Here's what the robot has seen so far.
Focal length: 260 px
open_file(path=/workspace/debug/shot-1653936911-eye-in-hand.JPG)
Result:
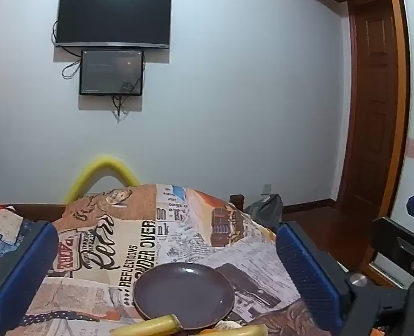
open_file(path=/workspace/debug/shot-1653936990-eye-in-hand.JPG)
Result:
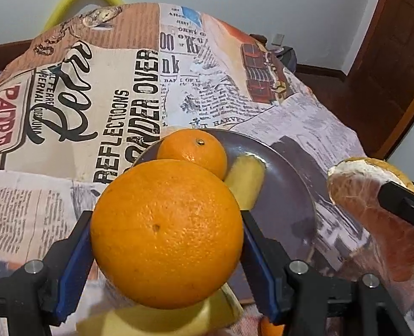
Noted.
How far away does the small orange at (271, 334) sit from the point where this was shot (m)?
0.17
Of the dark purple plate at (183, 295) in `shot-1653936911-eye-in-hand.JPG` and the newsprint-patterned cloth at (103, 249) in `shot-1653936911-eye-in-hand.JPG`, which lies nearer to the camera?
dark purple plate
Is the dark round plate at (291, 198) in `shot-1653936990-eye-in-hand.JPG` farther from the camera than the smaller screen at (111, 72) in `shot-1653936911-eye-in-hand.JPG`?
No
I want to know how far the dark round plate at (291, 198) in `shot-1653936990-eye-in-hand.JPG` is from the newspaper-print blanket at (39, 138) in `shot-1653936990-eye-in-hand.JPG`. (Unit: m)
0.29
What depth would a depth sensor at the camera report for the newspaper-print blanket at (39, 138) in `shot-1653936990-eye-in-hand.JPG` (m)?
0.25
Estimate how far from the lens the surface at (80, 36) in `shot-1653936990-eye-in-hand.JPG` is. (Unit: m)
0.44
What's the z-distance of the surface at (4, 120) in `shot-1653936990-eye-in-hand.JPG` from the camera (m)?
0.26
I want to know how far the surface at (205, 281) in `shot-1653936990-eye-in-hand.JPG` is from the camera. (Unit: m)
0.09
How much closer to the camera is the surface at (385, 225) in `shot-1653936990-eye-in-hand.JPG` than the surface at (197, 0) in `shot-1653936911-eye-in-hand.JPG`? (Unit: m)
1.41
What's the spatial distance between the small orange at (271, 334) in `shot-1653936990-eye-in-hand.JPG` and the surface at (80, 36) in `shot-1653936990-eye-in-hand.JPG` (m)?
0.57
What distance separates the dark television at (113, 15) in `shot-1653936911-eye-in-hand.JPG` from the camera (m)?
1.35
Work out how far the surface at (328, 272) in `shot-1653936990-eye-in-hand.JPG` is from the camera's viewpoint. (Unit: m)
0.23
